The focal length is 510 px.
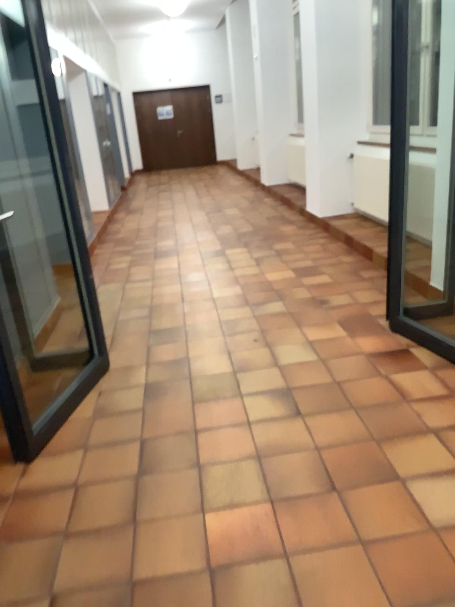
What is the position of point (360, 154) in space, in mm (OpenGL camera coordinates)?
(1306, 1393, -4984)

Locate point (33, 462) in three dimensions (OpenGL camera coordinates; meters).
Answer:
(-0.84, -0.72, -2.21)

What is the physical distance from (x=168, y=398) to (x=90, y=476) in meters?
0.64

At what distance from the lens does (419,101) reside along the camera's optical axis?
14.3ft

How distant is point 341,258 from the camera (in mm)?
4664

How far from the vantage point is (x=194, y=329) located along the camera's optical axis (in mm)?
3453

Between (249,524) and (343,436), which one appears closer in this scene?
(249,524)

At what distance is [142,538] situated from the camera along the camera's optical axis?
175 cm

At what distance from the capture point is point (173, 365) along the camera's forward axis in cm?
299

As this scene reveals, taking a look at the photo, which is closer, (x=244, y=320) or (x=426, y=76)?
(x=244, y=320)

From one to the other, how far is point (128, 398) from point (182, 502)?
34.3 inches

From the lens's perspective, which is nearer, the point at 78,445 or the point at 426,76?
the point at 78,445

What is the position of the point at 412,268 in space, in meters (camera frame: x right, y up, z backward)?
(1.47, 0.23, -4.03)

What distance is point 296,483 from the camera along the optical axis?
1.94 metres

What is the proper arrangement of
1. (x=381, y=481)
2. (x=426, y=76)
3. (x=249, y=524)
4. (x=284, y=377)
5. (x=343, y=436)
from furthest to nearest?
(x=426, y=76) > (x=284, y=377) > (x=343, y=436) > (x=381, y=481) > (x=249, y=524)

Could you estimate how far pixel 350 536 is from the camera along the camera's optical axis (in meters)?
1.68

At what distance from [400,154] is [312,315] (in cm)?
120

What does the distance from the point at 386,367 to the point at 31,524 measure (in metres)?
1.84

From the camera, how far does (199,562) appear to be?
1628 mm

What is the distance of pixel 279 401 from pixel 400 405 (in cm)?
56

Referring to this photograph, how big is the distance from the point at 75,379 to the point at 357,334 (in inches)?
65.9

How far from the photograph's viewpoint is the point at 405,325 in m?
3.06

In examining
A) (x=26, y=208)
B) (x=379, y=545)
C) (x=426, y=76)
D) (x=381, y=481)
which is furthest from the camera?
(x=426, y=76)
